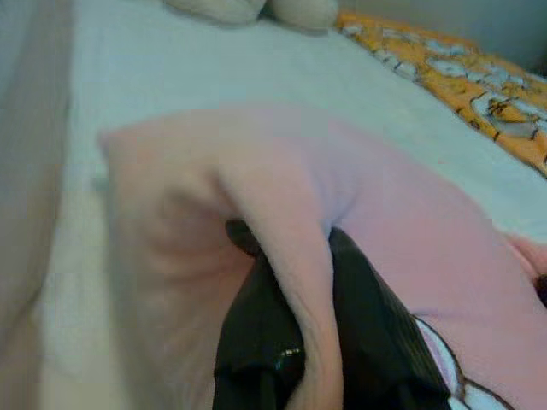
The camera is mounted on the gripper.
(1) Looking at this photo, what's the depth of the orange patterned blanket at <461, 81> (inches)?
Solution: I'd say 35.8 inches.
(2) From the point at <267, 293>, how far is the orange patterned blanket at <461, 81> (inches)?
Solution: Close to 40.8 inches.
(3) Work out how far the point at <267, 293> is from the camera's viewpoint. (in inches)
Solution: The depth is 2.5 inches.
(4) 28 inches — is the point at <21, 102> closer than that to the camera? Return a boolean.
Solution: True
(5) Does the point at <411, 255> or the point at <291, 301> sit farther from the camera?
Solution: Farther: the point at <411, 255>
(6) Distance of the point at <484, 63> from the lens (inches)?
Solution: I'd say 44.3 inches.
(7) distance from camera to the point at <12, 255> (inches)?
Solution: Roughly 8.4 inches.
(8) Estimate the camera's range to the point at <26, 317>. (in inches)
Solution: Maybe 8.2 inches.
